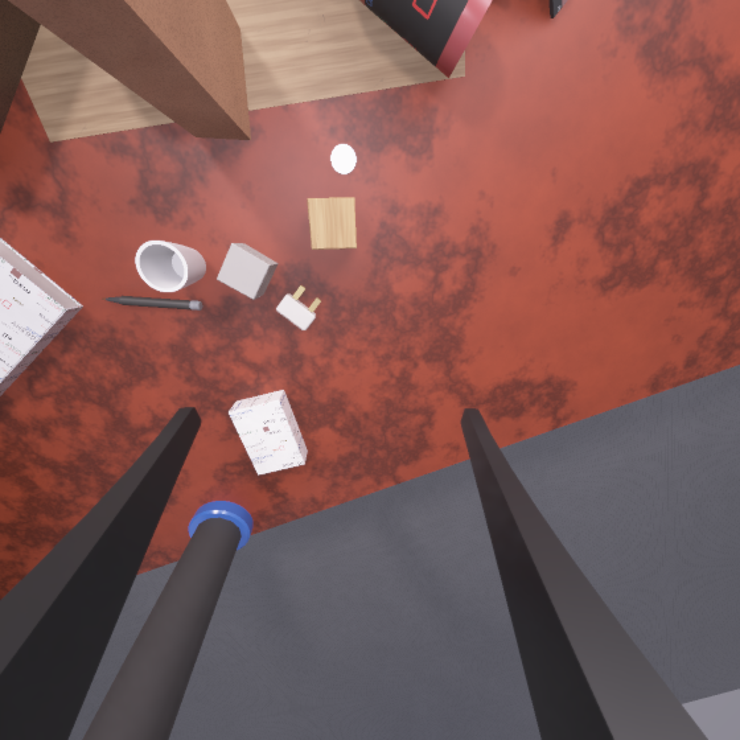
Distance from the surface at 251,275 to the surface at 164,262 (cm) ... 10
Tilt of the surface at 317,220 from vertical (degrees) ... 90
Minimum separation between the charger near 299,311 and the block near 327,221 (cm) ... 4
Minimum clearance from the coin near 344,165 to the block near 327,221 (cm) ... 3
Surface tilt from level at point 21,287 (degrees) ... 0
